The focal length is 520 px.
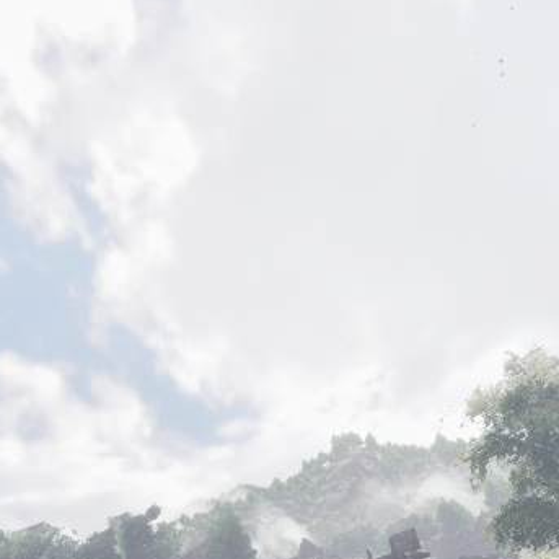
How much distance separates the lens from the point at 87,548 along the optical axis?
184ft

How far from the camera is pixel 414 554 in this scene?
21.4 m

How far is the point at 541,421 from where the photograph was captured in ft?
45.9

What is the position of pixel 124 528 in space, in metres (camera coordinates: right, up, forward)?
(-16.35, -27.62, 57.33)

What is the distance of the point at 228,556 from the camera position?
1587 inches

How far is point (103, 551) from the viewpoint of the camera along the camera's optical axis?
55945mm

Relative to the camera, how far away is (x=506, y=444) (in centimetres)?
1514

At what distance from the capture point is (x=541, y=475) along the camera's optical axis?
15.8 metres

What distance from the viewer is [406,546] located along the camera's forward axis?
24.3m

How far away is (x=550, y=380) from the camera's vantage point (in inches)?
575
